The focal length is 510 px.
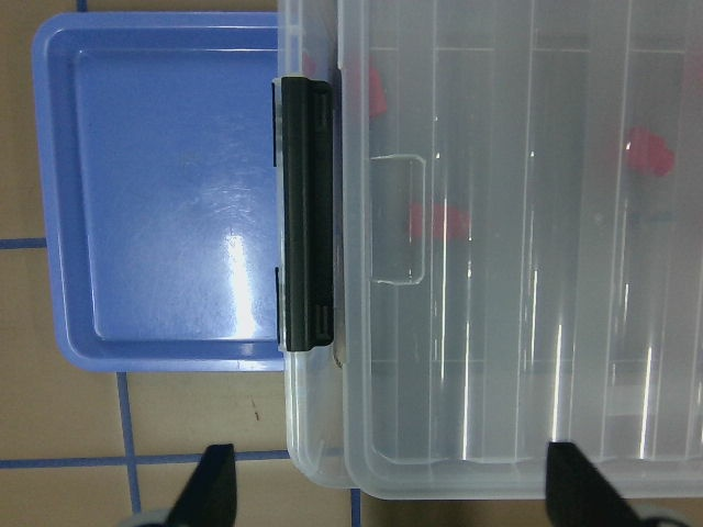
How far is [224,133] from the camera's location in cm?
48.8

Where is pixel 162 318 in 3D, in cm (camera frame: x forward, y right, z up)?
(51.3, -19.6, -5.6)

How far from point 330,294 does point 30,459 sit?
426mm

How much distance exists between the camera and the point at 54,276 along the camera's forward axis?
480mm

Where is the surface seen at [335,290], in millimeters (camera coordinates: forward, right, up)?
(351, -14, -19)

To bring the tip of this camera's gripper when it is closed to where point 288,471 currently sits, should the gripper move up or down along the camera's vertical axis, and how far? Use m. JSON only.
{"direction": "down", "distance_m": 0.164}

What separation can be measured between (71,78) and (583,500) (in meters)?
0.532

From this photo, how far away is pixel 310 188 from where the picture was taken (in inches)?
12.94

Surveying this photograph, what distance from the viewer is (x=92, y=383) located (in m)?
0.525

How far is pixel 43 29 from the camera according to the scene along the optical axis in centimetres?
45.1

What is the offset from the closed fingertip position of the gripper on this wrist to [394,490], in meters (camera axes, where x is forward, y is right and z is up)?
(0.180, 0.014, -0.094)

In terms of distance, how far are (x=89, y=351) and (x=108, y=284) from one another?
68 millimetres

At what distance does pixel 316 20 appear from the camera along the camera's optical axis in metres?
0.343

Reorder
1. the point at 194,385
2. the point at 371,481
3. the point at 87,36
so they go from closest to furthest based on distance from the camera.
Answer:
the point at 371,481 < the point at 87,36 < the point at 194,385

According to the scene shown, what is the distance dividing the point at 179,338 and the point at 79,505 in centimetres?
22.3

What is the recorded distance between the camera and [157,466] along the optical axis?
54.0 centimetres

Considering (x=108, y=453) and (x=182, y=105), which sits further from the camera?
(x=108, y=453)

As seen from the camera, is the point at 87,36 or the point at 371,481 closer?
the point at 371,481

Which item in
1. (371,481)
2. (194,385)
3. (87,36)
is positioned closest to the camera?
(371,481)

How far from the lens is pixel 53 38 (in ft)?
1.491

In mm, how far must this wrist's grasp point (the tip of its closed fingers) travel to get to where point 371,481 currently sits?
208

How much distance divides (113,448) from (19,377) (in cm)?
12.1

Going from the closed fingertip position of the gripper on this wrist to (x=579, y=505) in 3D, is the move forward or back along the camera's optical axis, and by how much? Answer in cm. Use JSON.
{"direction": "back", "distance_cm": 3.7}

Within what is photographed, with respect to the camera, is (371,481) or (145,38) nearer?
(371,481)

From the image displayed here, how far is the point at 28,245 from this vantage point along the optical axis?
503 mm

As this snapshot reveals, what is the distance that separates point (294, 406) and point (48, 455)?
35.6 cm

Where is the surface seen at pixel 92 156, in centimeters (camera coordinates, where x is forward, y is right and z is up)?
(48.9, -25.4, 10.3)
